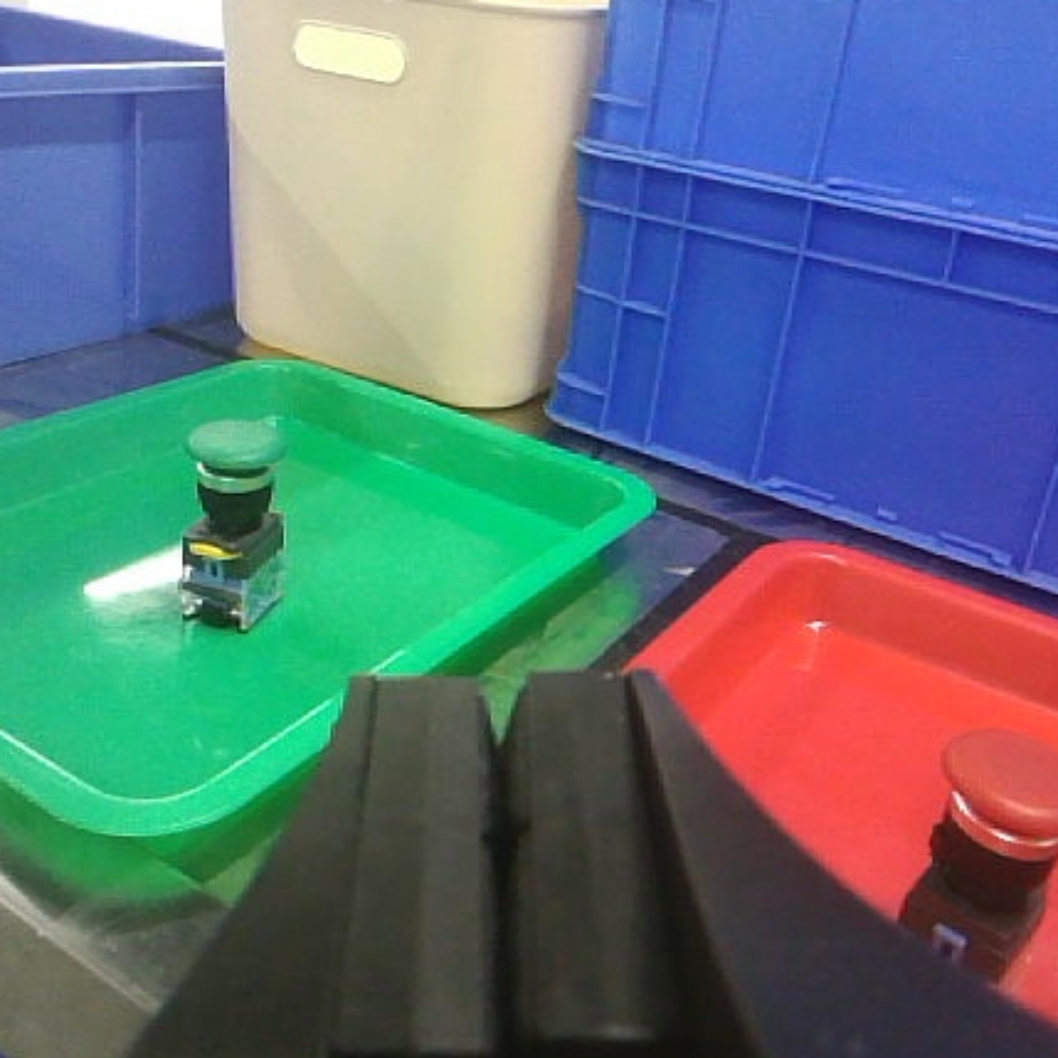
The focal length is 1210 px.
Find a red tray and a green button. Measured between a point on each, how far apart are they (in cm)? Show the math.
Red tray: at (829, 664), depth ≈ 50.3 cm
Green button: at (220, 442), depth ≈ 46.0 cm
Difference in the image plane ≈ 25.9 cm
Depth difference = 50.3 − 46.0 = 4.3 cm
Straight-line distance = √(difference in the image plane² + depth difference²) = √(25.9² + 4.3²) = 26.3 cm
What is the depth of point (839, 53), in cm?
57.5
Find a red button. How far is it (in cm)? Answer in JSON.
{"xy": [1017, 780], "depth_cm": 31.8}
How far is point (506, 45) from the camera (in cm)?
63.4
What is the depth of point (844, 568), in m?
0.53
